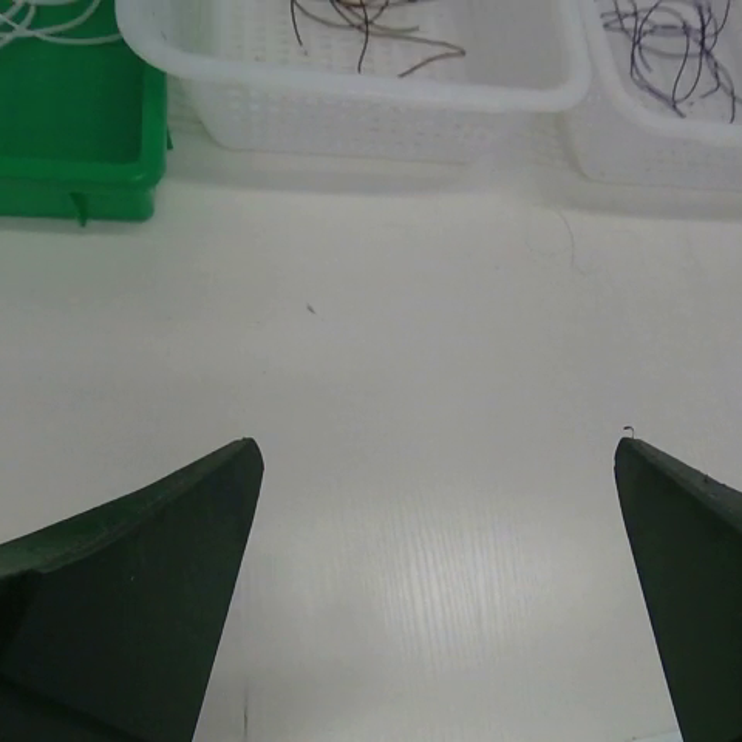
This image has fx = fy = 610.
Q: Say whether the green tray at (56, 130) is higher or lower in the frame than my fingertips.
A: higher
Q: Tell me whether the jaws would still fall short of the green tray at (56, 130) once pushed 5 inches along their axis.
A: yes
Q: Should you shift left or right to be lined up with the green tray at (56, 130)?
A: left
